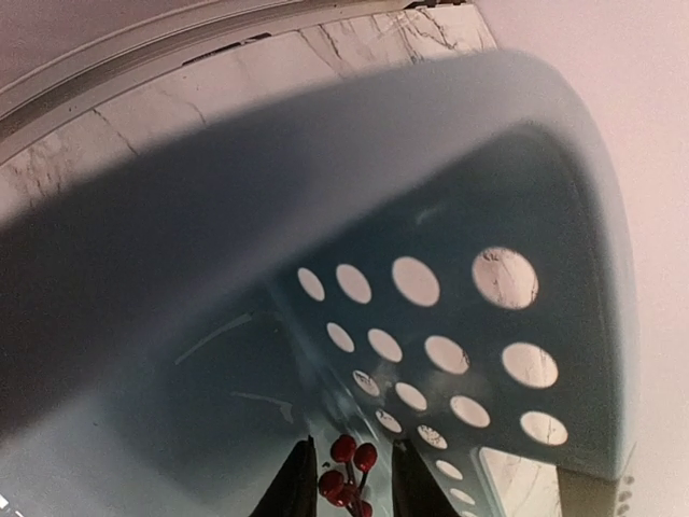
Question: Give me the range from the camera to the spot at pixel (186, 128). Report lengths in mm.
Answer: 85 mm

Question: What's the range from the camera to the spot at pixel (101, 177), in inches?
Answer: 2.9 in

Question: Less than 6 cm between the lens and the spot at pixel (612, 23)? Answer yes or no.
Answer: no

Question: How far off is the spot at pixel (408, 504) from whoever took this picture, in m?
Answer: 0.064 m

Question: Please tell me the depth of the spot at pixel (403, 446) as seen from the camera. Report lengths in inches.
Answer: 3.3 in

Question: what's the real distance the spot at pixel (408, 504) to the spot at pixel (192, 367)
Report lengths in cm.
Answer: 6.1 cm

